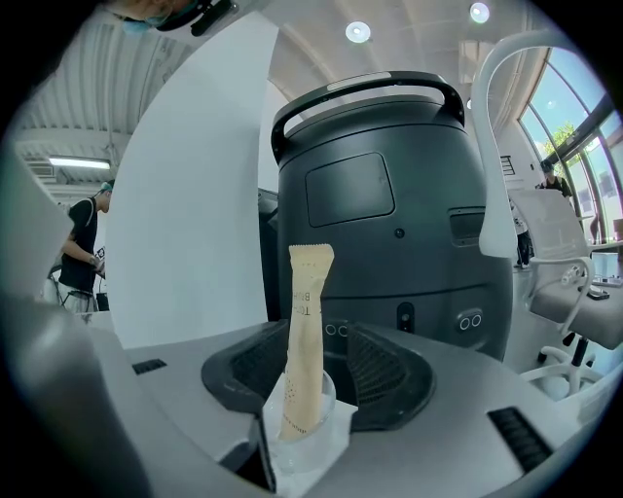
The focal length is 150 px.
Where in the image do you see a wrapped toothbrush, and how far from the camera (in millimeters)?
(307,330), 107 millimeters

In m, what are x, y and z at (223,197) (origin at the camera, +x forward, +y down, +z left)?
(0.218, -0.089, 0.154)

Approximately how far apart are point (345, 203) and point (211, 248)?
23.0 cm

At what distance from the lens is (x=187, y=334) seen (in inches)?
5.81

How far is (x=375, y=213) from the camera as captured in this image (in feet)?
0.74

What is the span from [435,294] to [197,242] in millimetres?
368

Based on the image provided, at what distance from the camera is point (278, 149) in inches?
13.11

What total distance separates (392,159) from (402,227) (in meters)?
0.12

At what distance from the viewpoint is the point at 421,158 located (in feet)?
0.65

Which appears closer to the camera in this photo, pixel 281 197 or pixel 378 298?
pixel 378 298

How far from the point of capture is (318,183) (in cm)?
27.1

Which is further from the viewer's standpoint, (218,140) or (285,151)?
(285,151)

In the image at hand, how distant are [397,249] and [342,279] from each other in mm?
103

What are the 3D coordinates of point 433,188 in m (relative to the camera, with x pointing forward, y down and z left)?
(0.193, -0.103, -0.197)

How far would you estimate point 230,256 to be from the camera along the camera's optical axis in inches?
8.73

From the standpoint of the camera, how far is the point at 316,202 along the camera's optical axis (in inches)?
10.69

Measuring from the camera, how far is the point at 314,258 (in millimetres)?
123

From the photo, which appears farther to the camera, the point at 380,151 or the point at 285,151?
the point at 285,151
